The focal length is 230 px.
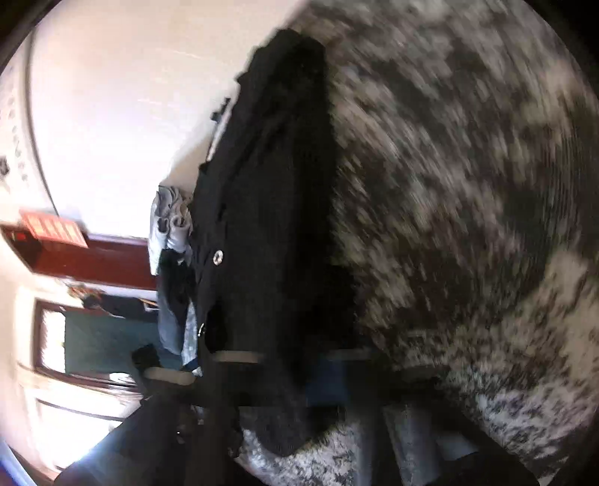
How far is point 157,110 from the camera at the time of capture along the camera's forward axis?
560mm

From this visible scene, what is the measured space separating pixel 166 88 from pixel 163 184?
434 millimetres

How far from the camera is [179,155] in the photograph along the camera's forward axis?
75.2 cm

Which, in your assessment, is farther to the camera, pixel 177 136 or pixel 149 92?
pixel 177 136

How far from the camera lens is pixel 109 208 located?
0.83 metres

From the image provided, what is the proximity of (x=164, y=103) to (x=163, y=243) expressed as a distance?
0.49 m

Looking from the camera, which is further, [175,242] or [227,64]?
[175,242]

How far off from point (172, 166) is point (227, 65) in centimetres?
45.7

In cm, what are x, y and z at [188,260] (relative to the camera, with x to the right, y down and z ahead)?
(-37.4, 1.8, 73.9)

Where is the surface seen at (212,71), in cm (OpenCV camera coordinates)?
(-25.8, -56.5, 50.8)

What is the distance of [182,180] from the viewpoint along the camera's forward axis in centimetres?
85.4

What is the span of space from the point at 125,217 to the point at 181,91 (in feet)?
2.26

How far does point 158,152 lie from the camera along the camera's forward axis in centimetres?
70.4

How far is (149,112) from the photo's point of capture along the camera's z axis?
1.821 feet

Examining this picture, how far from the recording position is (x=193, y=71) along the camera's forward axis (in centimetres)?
48.9

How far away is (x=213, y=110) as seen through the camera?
25.14 inches
